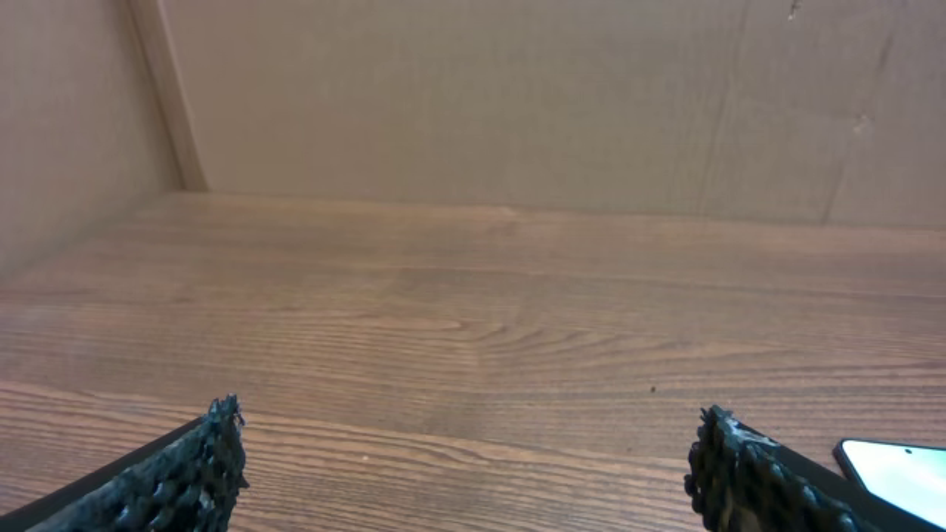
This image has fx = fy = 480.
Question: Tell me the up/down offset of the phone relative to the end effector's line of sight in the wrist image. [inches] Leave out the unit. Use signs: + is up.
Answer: -5.8

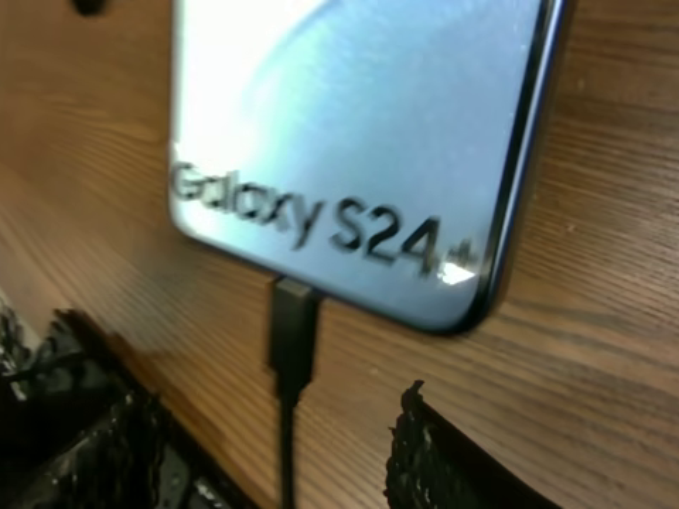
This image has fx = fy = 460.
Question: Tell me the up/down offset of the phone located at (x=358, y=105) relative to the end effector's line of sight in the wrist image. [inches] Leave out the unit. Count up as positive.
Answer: 2.5

